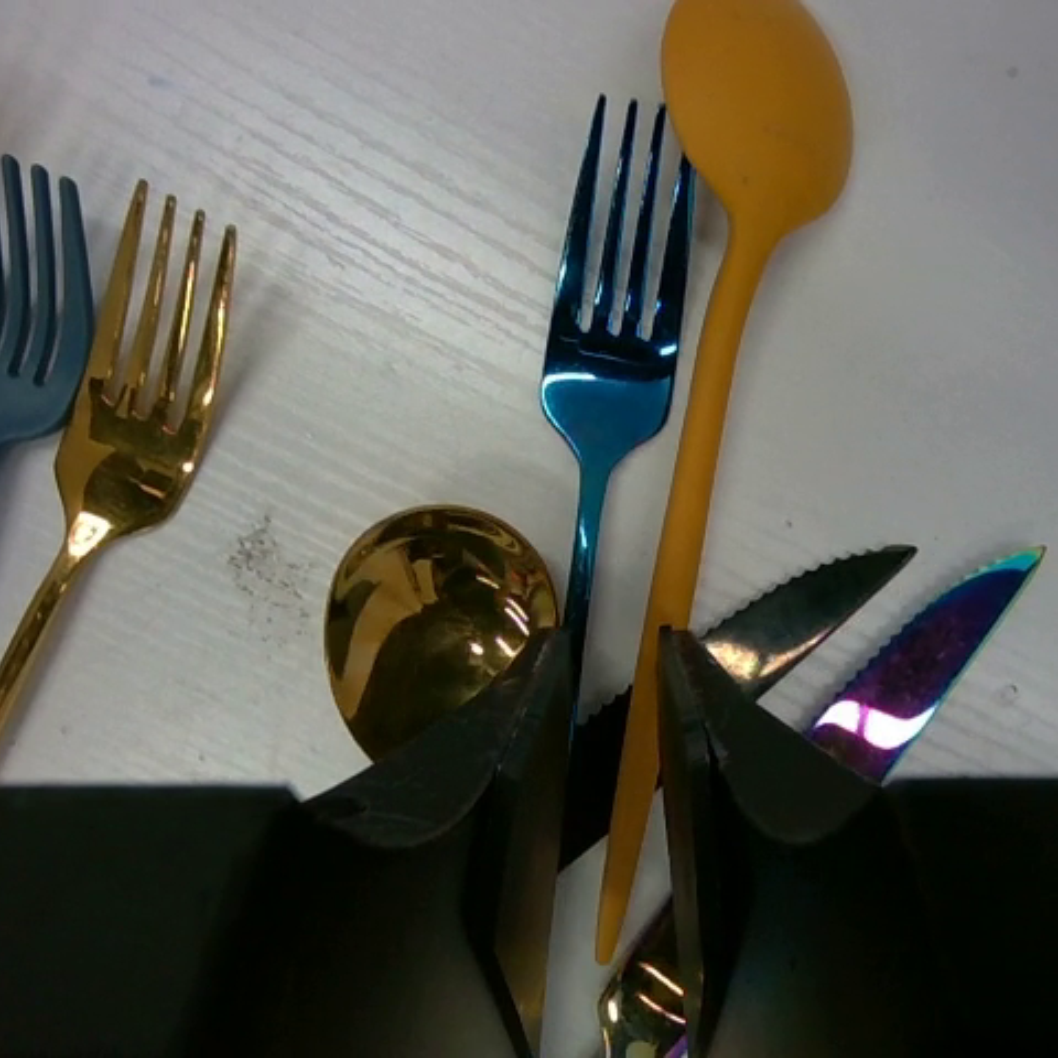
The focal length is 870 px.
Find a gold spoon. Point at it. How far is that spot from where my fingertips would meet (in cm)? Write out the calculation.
Where the fingertips would meet: at (609, 647), depth ≈ 14.9 cm
Gold spoon: at (444, 594), depth ≈ 13.8 cm
Ahead = object depth - fingertip depth = 13.8 - 14.9 = -1.1 cm
Right of the fingertips ≈ -2.6 cm
Down from the fingertips ≈ -1.0 cm
Distance = √(ahead² + right² + down²) = √((-1.1)² + (-2.6)² + (-1.0)²) = 3.0 cm
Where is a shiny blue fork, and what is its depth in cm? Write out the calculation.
Pixel: (609, 373)
Edge pixels: (540, 389), (669, 408)
Span in pixels = √((669 - 540)² + (408 - 389)²) = 130 px
Physical span ≈ 2.3 cm
Depth = focal length · physical span / span in pixels = 870 · 2.3 / 130 = 15.4 cm
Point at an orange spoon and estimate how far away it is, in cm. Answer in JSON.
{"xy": [752, 76], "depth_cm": 14.5}
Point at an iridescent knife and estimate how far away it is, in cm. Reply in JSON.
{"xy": [869, 726], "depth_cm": 15.9}
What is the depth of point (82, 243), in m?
0.147
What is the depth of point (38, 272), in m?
0.149
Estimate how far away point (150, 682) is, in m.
0.157
